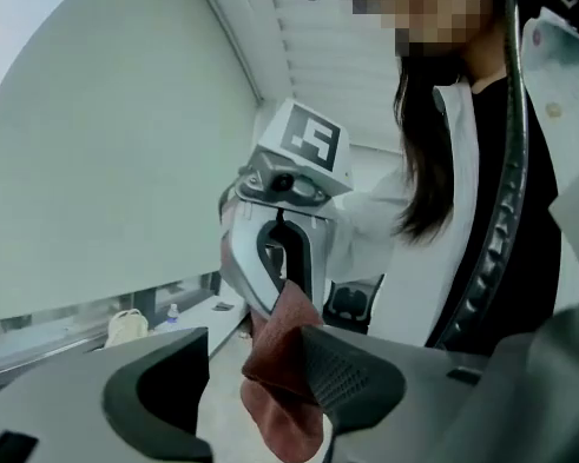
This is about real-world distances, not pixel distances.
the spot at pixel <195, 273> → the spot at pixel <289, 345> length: 116.4 cm
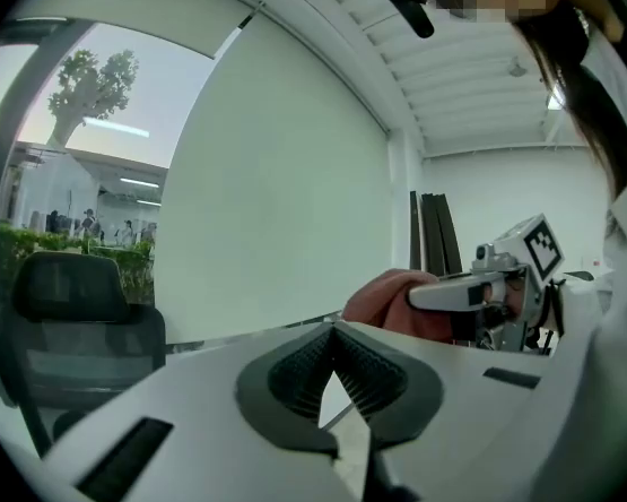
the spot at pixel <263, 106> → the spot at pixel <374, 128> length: 122.4 cm
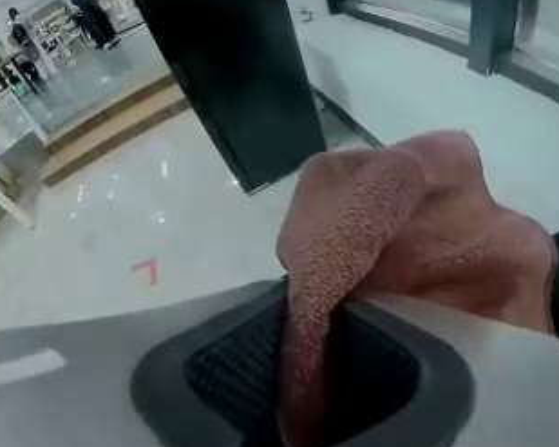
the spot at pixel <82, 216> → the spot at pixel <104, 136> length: 69.0 cm
